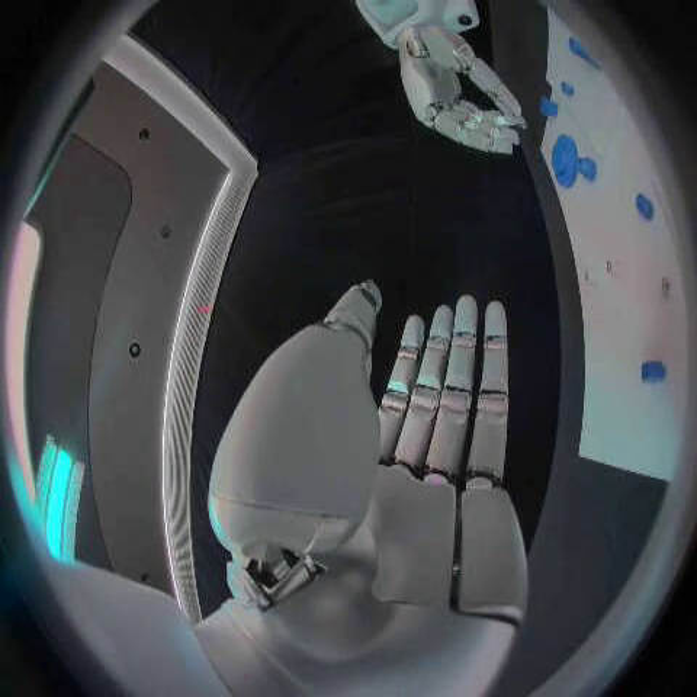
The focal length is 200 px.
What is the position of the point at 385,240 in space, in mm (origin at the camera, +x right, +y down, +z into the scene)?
(116, -308, 657)

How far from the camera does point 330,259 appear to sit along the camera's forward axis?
736mm

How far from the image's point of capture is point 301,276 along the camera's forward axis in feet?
2.548

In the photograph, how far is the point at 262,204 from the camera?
1.076 metres

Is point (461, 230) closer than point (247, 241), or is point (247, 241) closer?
point (461, 230)

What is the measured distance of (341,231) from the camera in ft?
2.445

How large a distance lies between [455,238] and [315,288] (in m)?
0.514

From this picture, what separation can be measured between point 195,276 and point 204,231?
25.4cm

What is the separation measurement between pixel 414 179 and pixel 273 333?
0.757 meters

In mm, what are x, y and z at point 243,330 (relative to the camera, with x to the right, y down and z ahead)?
(-521, -72, 863)

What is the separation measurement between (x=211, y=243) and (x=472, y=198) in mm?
1426

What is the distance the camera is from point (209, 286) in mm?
1026

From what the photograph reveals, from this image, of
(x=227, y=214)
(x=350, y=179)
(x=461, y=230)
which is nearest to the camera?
(x=461, y=230)

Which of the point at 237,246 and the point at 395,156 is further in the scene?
the point at 237,246

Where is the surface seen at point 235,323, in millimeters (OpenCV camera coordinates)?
(-589, -106, 900)

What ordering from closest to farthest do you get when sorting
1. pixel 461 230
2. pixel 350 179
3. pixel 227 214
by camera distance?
pixel 461 230 < pixel 350 179 < pixel 227 214

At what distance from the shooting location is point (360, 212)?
72.8cm

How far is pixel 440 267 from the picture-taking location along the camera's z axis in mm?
562

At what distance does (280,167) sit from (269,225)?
1.575ft

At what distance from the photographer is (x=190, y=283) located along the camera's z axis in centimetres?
95.1

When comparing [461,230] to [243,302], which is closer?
[461,230]

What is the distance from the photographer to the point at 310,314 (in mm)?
718

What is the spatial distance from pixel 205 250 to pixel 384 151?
113.3 centimetres
